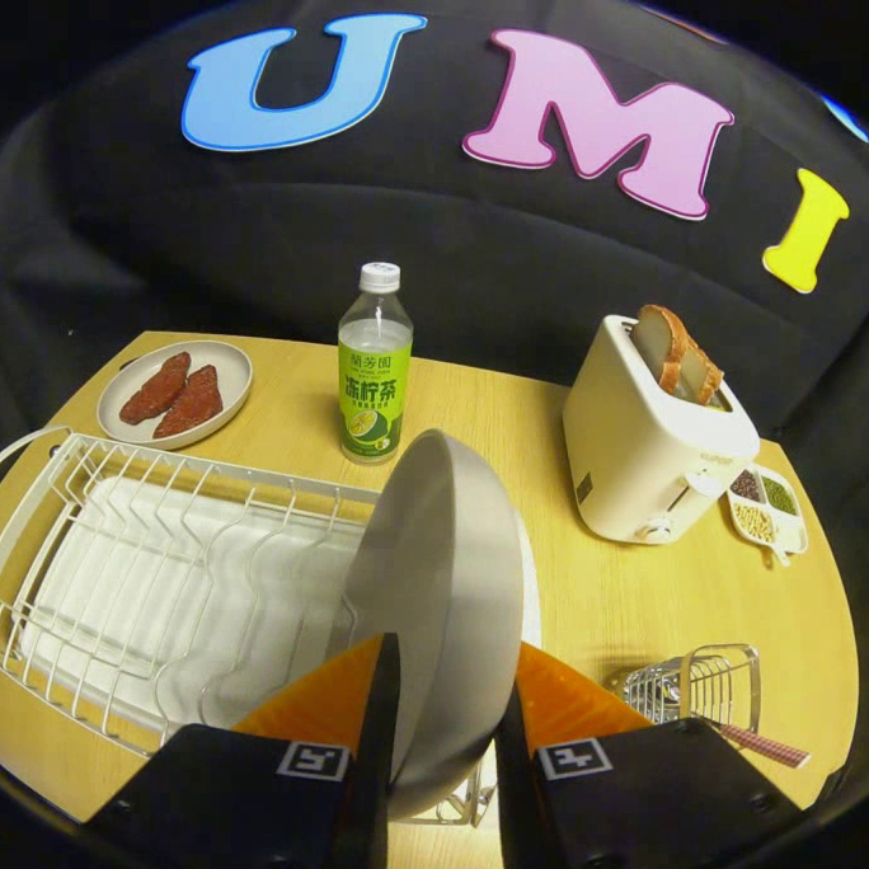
What gripper opening do I need for the white-capped bottle in metres? A rough figure will do.
0.06
So which is further, the white-capped bottle or the white plate at pixel 216,353?
white plate
How far off is the white plate at pixel 216,353 from the white-capped bottle at pixel 375,325 in metres? A rough figure will do.
0.29
